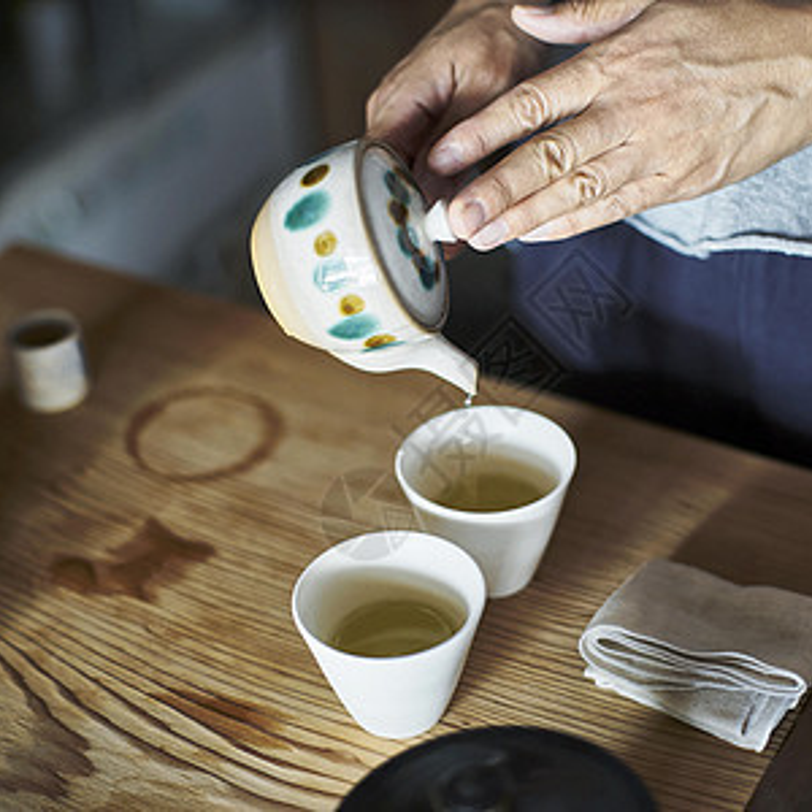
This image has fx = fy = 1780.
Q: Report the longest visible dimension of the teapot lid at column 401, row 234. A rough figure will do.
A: 9 cm
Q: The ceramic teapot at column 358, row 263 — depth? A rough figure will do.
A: 75 cm
